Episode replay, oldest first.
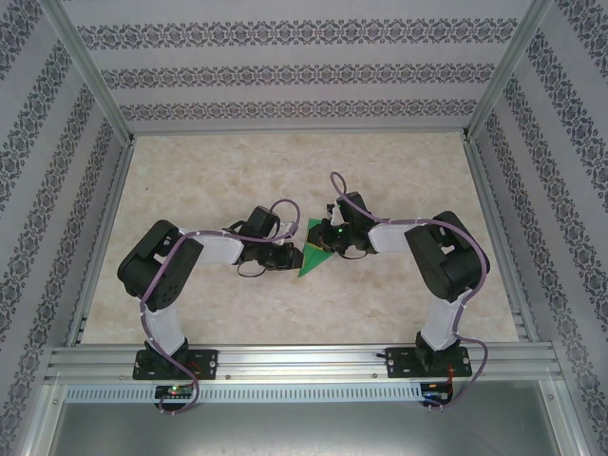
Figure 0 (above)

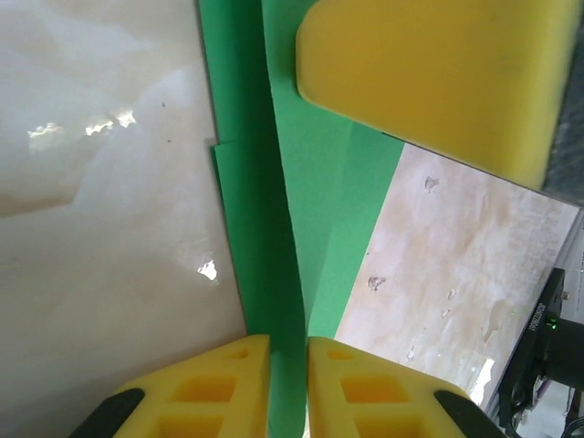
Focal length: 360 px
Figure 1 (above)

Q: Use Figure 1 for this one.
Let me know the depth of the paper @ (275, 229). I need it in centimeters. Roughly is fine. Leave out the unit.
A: 9
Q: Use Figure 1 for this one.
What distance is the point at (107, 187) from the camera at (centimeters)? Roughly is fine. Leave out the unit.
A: 6
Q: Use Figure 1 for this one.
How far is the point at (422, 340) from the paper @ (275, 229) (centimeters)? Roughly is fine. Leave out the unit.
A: 12
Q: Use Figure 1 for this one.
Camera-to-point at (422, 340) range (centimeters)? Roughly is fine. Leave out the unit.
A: 17
